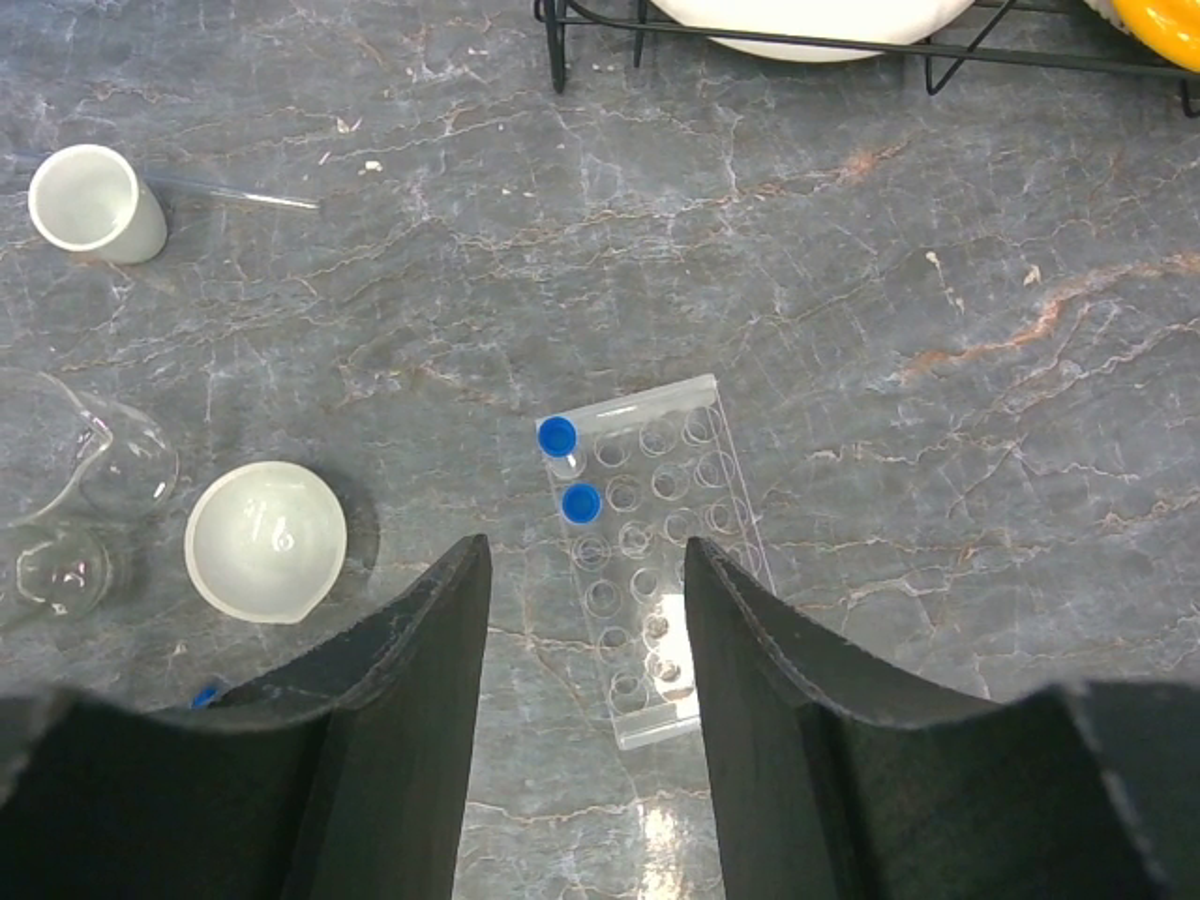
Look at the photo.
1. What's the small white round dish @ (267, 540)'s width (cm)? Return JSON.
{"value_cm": 6.6}
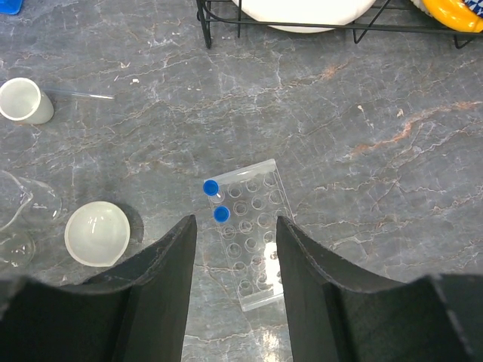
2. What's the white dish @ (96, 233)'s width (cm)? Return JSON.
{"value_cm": 6.6}
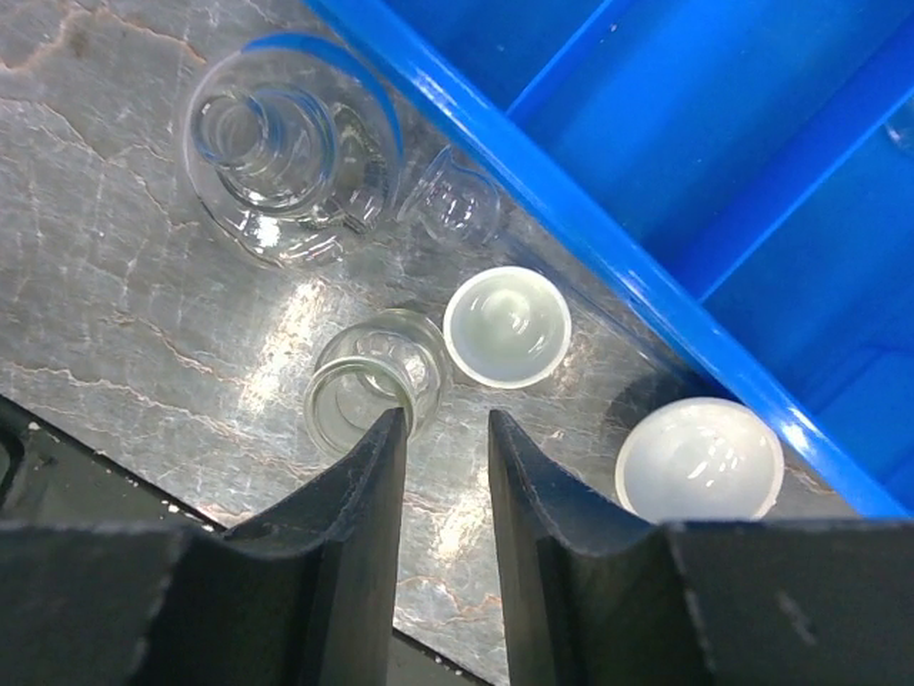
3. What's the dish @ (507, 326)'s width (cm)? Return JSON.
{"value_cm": 4.6}
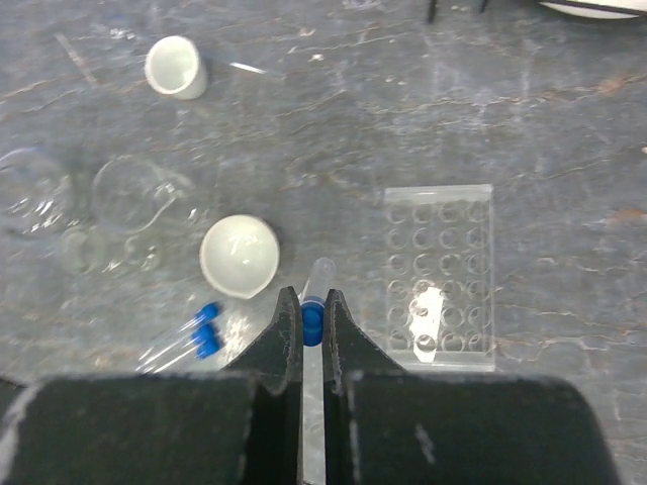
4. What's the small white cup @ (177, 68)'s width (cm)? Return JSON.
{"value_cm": 4.7}
